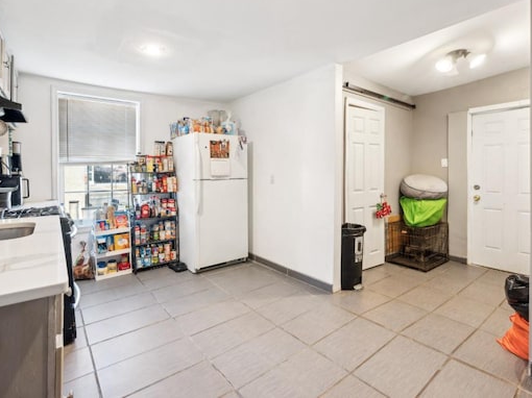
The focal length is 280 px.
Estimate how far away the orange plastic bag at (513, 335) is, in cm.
188.7
